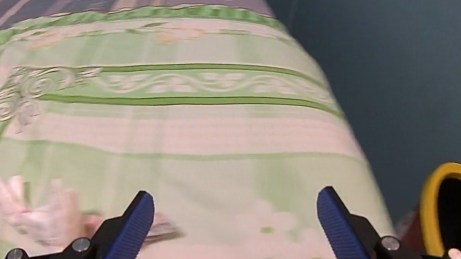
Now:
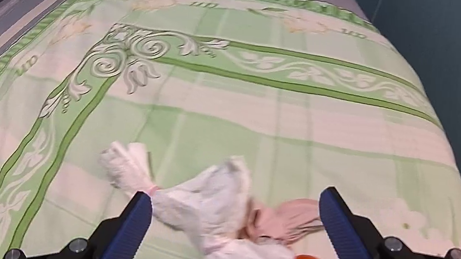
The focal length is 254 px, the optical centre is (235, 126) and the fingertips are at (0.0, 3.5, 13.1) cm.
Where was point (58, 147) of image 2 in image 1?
out of view
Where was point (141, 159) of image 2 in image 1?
[18, 189]
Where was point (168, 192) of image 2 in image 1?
[31, 214]
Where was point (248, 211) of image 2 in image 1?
[77, 225]
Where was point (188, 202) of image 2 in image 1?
[43, 220]
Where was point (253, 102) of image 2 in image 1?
[111, 124]
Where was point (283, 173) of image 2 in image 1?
[130, 187]
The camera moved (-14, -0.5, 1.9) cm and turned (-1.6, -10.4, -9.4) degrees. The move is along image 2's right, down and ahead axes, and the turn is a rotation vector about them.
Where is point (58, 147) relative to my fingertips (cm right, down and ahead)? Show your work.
Same point in image 1: out of view, so can't triangulate
Depth by eye ~ 26.7 cm
Right of the camera ~ -22.7 cm
Down from the camera ~ 2.7 cm
From the fingertips = (right, down, depth) - fingertips = (-22.7, 2.7, 26.7) - (0.0, 3.5, 13.1) = (-22.7, -0.8, 13.6) cm
Is that point where the fingertips would close? no
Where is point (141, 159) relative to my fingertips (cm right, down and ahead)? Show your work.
Same point in image 1: (18, 189)
Lens distortion: too large to triangulate
Depth by eye ~ 25.4 cm
Right of the camera ~ -9.9 cm
Down from the camera ~ 3.5 cm
From the fingertips = (right, down, depth) - fingertips = (-9.9, 3.5, 25.4) - (0.0, 3.5, 13.1) = (-9.9, 0.0, 12.3) cm
Is that point where the fingertips would close? no
